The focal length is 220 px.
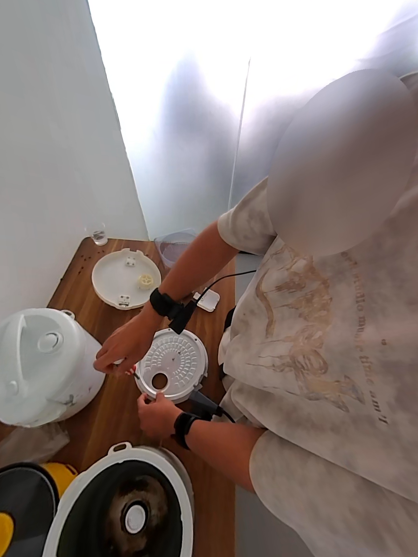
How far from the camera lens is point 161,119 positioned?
3.848ft

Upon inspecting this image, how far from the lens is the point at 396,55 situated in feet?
3.062

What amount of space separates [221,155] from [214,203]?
1.138 feet

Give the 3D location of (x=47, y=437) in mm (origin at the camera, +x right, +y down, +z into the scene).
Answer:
(-383, 376, 527)

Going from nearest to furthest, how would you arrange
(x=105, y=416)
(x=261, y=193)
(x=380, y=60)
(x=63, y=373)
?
(x=261, y=193) → (x=63, y=373) → (x=105, y=416) → (x=380, y=60)

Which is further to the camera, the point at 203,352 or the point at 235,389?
the point at 203,352

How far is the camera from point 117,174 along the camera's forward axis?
1431mm

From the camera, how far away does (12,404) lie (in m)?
0.395

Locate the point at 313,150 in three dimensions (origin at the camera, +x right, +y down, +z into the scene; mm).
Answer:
(598, -736, 1274)

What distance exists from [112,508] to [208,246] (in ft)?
1.684

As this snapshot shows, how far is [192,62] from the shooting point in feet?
3.429

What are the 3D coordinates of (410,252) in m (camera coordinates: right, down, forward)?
(0.157, -0.020, 0.173)

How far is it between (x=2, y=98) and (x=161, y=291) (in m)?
1.158

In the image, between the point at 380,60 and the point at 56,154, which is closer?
the point at 380,60

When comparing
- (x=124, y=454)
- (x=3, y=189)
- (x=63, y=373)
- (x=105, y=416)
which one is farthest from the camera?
(x=3, y=189)

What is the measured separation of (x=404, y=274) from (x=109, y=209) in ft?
5.534

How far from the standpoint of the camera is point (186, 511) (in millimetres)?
343

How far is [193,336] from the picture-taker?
2.186 ft

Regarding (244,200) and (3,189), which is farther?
(3,189)

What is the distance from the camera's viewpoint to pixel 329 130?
47.26 inches

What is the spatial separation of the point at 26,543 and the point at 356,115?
6.147ft

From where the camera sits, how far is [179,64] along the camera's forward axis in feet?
3.197

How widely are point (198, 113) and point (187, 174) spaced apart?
1.250 feet
